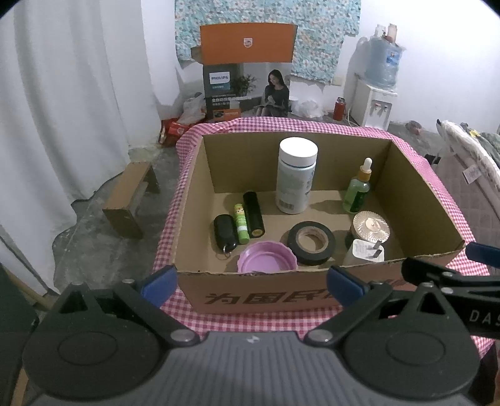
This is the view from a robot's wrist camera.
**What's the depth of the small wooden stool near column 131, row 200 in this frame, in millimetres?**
894 mm

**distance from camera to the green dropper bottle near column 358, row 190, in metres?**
0.331 m

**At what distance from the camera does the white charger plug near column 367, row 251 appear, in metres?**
0.268 m

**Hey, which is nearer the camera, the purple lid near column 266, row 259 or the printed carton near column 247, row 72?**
The purple lid

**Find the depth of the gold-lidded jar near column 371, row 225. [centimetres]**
29.5 cm

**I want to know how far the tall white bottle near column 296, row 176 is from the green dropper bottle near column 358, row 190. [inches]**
4.2 in

